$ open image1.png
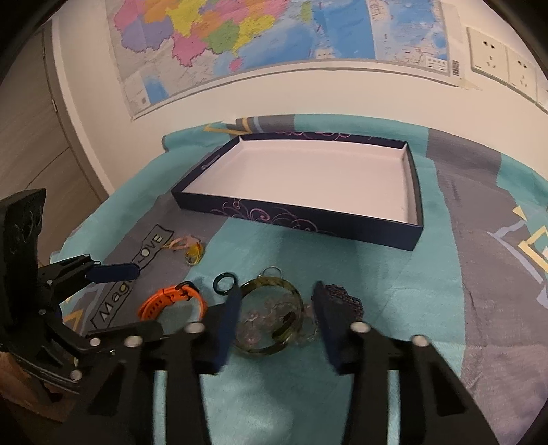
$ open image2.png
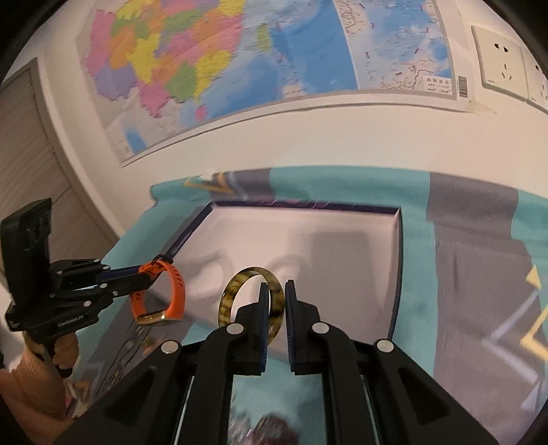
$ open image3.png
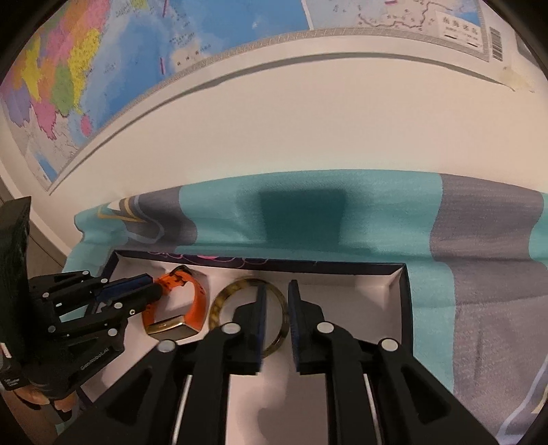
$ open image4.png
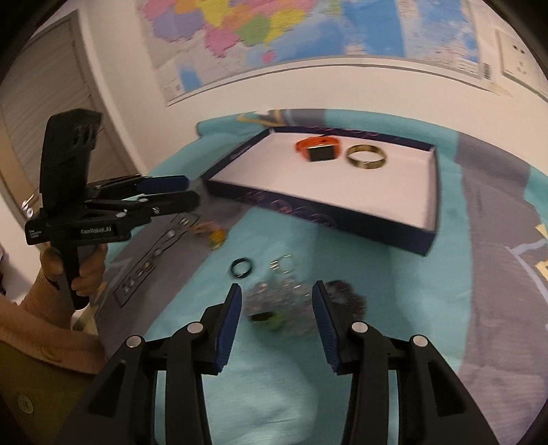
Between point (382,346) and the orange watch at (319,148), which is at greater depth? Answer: Farther: the orange watch at (319,148)
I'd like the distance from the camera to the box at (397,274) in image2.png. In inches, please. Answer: 6.7 in from the camera.
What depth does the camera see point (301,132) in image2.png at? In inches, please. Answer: Somewhere near 11.3 in.
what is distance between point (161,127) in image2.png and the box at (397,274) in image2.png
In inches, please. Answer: Best guess: 20.6 in.
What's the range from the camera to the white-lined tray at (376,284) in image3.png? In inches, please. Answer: Approximately 5.2 in.
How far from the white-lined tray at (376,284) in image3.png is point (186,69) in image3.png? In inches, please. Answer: roughly 8.5 in
